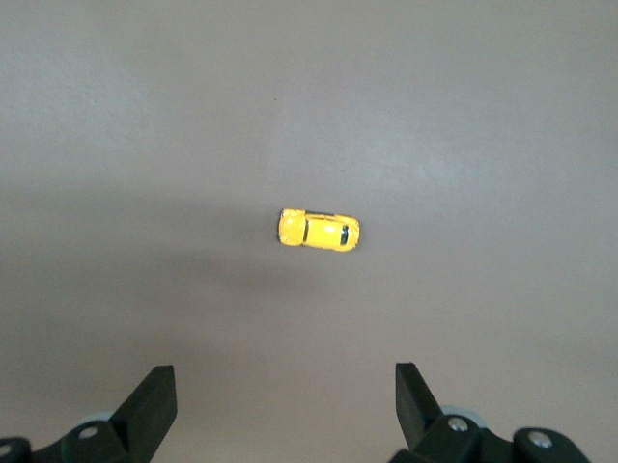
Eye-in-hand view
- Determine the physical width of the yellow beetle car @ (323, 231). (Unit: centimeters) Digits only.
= 4.6
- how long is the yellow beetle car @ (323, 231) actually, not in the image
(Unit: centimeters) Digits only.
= 10.4
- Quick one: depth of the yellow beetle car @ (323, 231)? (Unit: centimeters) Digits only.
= 46.8
